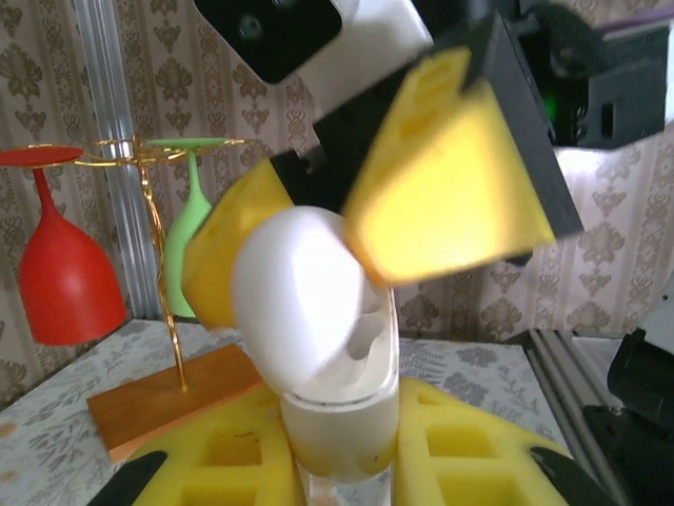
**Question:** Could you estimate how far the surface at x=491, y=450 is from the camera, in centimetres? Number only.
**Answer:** 6.3

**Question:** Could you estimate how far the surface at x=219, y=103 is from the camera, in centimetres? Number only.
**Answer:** 69.2

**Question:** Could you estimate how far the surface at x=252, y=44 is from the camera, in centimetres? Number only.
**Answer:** 14.3

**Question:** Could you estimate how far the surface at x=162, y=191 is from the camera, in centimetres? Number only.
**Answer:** 76.2

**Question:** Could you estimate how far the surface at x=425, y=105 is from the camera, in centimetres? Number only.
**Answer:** 9.1

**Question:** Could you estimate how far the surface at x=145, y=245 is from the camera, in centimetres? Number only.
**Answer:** 79.3

